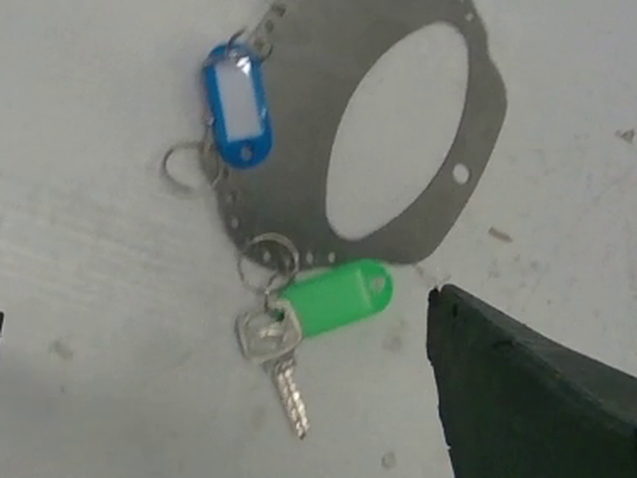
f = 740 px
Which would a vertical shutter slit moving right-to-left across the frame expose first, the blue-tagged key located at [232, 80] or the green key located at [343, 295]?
the green key

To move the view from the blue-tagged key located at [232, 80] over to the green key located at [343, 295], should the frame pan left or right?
right

